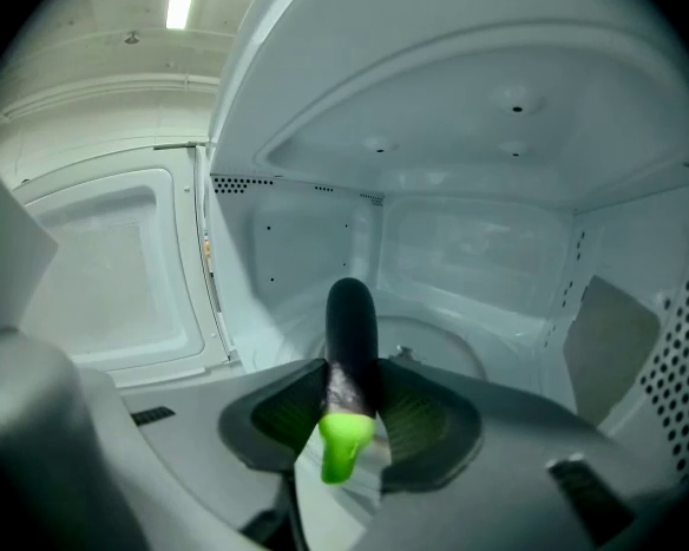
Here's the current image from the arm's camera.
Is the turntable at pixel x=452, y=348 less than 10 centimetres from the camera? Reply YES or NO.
NO

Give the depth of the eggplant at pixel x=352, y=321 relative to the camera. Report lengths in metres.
Approximately 0.116 metres.

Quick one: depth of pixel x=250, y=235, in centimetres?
Around 17.0 centimetres.

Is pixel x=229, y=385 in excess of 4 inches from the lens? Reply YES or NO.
NO

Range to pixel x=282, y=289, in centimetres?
Depth: 21.9 centimetres.

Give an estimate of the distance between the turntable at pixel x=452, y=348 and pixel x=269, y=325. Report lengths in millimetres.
~219 millimetres

